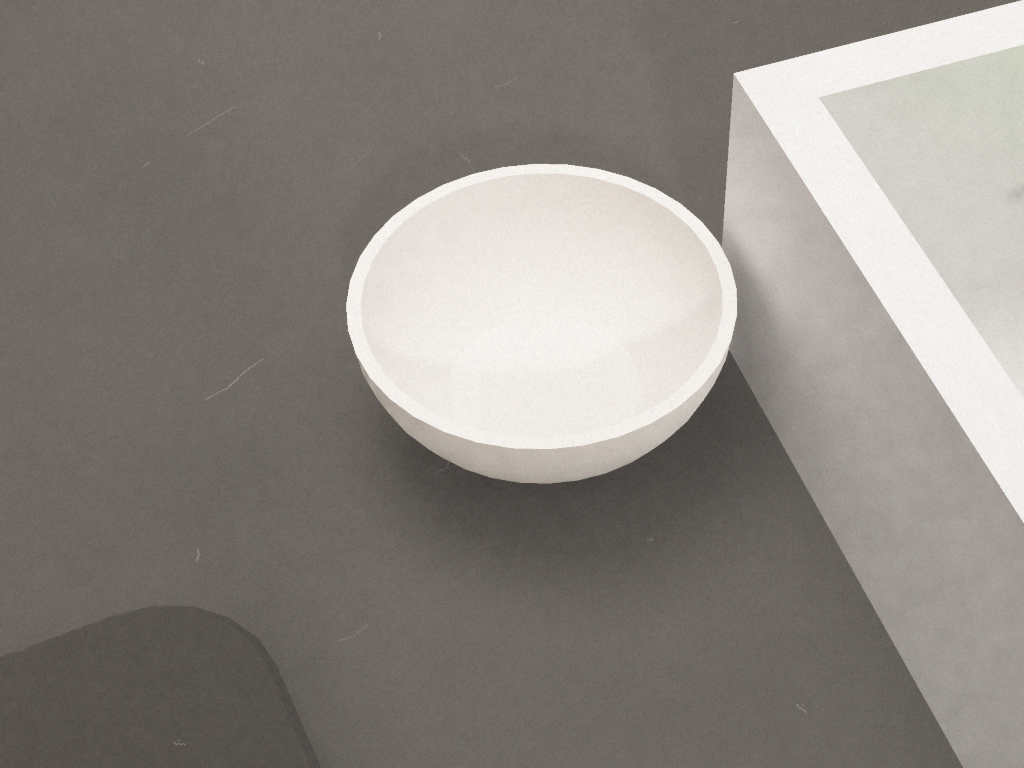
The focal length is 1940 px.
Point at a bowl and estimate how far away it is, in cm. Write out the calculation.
Position in the image: (542, 320)
Edges: (348, 324), (734, 324)
Apparent size = 734 - 348 = 386 px
Actual size ~ 8.0 cm
Depth = focal length * actual size / apparent size = 1940 * 8.0 / 386 = 40.2 cm
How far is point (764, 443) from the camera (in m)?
0.422
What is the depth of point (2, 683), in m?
0.376
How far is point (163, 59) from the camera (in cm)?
51.3
